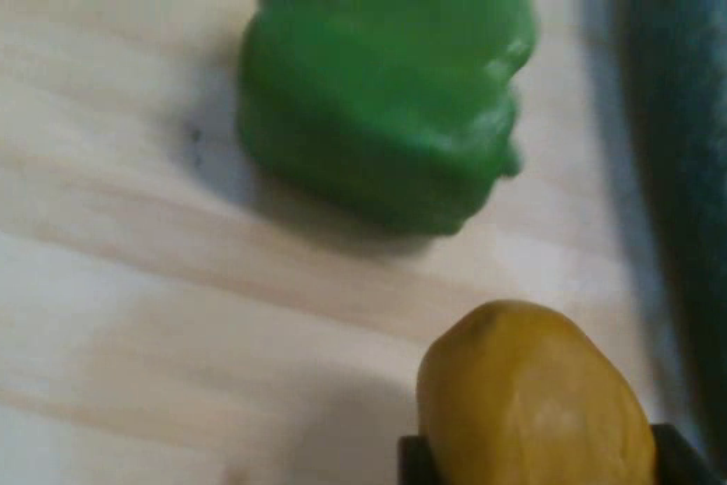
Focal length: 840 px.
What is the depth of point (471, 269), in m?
0.273
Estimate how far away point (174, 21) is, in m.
0.275
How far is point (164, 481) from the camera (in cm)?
23.0
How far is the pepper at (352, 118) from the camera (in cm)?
23.9
